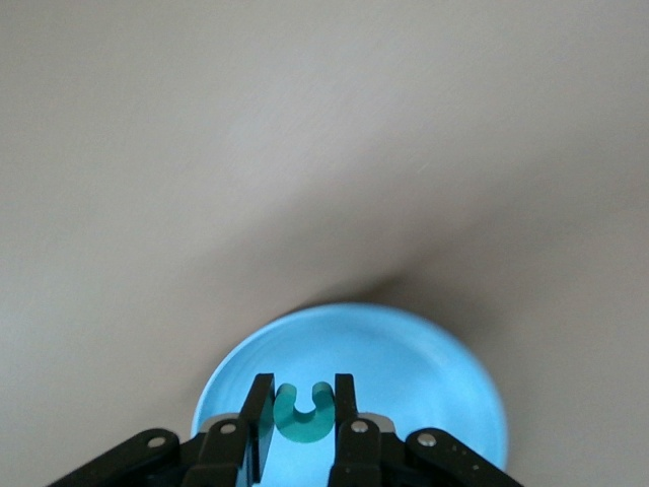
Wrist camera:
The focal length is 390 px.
**Question:** Q: distance between point <595, 385> and point <181, 155>, in centimetres? A rough figure will do. Leave out the unit.
**Answer:** 31

**Question:** distance from camera to point <333, 305>, in centimetres? A rough figure will do. Leave out the unit.
**Answer:** 24

**Question:** How much distance lies between point <280, 47> and point <74, 18>, point to point, in centimetres? A rough figure will do. Leave out the unit.
**Answer:** 12

**Question:** Is point <595, 385> at less than 10 cm from the camera? Write 1 for yes and 0 for no.
**Answer:** 0

**Question:** camera to point <280, 47> distance pls
Measure in centimetres. A rough figure will do. Leave out the unit.
**Answer:** 23

**Question:** How far from the camera would you say point <72, 244> is, in centimetres? A rough figure will do. Leave out the unit.
**Answer:** 25

**Question:** Depth reading at point <556, 20>, in centimetres? A rough figure will do. Leave out the unit.
**Answer:** 22

